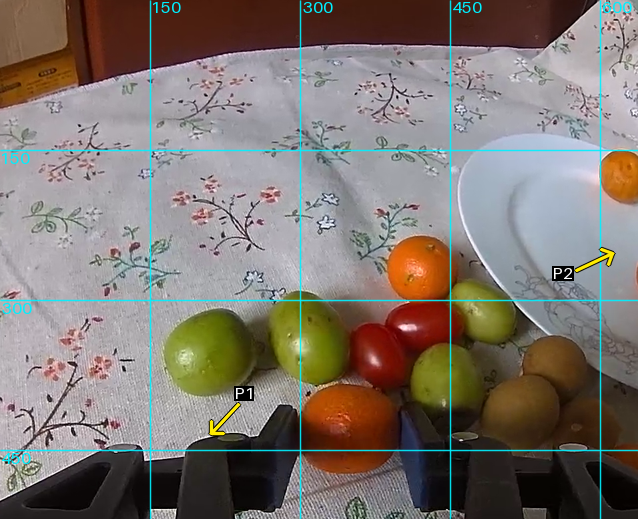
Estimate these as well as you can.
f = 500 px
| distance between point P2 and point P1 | 9.0 inches |
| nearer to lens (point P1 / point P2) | point P1 |
